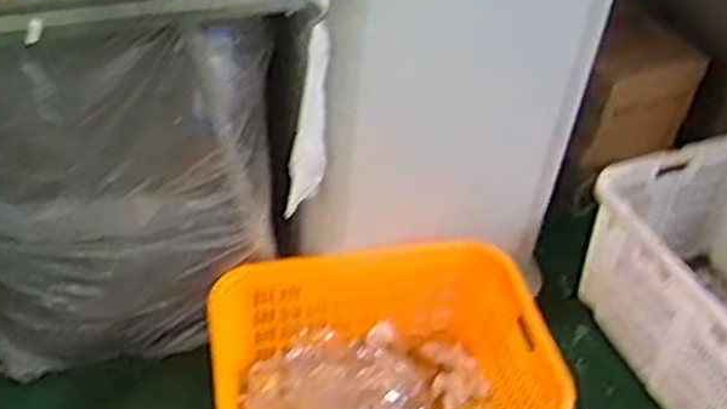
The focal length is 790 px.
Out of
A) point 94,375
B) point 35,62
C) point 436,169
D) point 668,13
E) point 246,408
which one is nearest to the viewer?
point 35,62

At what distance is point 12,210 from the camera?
1353 mm

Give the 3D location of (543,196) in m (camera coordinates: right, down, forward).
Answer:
(0.417, -0.024, 1.893)

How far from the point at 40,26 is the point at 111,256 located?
623 millimetres

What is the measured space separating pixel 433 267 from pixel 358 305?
0.586ft

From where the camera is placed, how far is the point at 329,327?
5.560 feet

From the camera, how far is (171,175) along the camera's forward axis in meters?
1.326

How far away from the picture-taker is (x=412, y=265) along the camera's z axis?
1.680 metres

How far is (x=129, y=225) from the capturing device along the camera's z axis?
1438 millimetres

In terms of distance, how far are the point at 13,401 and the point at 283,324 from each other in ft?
1.970

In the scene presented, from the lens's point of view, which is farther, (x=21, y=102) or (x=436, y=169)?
(x=436, y=169)

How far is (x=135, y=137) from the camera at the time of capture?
126.3 cm

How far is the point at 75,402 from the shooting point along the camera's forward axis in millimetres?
1718

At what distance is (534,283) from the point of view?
78.47 inches

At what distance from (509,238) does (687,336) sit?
1.600 feet

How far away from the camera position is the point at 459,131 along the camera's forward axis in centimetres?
191.5

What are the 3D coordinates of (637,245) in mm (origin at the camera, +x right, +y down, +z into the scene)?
(566, 81, 1697)

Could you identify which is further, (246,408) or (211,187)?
(246,408)

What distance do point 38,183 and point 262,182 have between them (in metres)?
0.386

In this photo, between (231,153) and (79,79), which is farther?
(231,153)

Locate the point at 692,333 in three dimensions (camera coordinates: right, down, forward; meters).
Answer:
(0.631, 0.244, 1.597)

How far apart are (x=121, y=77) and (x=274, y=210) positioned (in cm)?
41.4

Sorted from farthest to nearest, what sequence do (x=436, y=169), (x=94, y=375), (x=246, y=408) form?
(x=436, y=169)
(x=94, y=375)
(x=246, y=408)
